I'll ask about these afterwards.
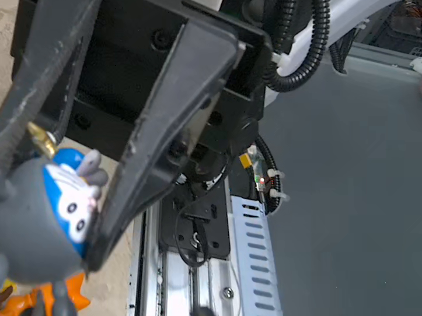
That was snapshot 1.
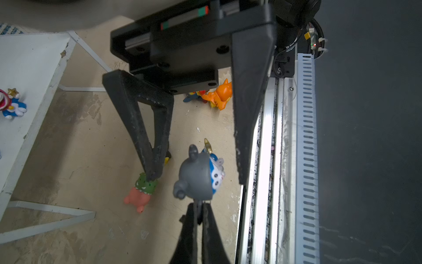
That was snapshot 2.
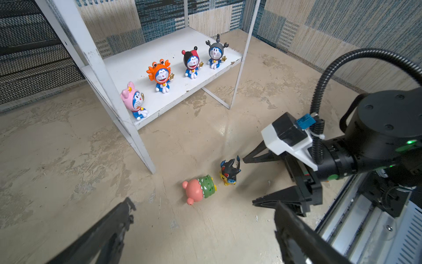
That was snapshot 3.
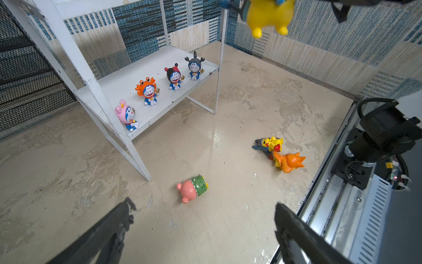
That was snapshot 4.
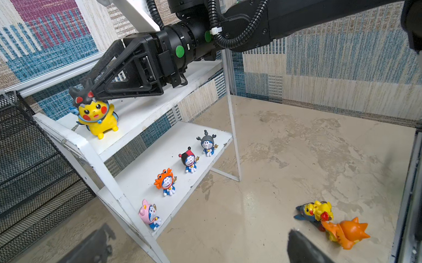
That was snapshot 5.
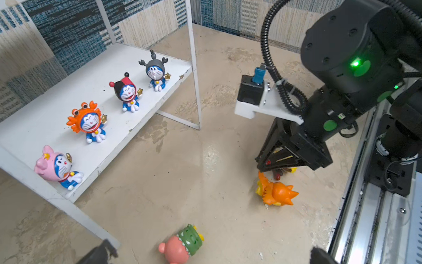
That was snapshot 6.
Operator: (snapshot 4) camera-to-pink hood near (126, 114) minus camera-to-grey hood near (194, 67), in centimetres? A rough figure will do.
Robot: -10
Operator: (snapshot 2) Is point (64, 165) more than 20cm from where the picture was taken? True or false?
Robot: True.
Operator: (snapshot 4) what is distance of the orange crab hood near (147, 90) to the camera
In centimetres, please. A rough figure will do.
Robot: 27
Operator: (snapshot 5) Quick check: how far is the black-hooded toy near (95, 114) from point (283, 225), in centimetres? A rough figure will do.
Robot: 44
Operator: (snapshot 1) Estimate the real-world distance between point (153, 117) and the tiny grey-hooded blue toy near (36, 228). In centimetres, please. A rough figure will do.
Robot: 4
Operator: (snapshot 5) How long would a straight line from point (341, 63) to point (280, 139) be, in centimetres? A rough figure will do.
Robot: 32
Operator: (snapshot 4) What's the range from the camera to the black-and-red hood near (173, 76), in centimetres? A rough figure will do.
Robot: 30
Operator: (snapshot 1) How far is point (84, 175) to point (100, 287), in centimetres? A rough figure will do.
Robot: 28
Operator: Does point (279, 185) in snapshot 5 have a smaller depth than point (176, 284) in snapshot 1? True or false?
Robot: False.
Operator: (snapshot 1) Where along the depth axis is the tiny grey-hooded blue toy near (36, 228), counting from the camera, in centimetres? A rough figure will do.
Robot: 8
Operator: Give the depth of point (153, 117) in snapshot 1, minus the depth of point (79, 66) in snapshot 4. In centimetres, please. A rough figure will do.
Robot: -4
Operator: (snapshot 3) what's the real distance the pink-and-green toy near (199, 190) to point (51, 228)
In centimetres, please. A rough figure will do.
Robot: 29
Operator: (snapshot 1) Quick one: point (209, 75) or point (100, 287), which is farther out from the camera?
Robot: point (100, 287)
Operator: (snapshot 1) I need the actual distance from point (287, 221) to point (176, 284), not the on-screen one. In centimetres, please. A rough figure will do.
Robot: 15
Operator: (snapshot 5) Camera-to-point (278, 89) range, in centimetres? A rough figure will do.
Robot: 89
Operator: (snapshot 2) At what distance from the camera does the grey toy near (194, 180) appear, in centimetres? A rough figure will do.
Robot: 9
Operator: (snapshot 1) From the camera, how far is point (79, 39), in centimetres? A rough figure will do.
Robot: 12
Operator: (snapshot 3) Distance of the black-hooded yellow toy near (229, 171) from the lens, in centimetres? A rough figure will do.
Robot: 30
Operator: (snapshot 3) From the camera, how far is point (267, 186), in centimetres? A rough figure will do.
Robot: 34
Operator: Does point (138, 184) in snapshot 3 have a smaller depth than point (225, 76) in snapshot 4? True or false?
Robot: True.
